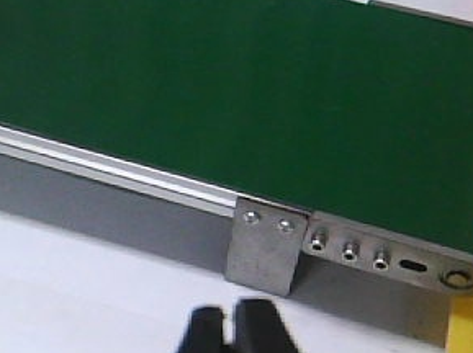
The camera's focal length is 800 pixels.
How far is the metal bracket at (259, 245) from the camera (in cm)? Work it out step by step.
Actual span ≈ 3.3 cm
Endpoints: (230, 238), (299, 255)
Apparent span = sqrt((299 - 230)^2 + (255 - 238)^2) = 71 px
Depth = focal length * actual span / apparent span = 800 * 3.3 / 71 = 37.2 cm
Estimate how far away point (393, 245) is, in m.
0.345
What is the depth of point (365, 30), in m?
0.427
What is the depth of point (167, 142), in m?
0.368
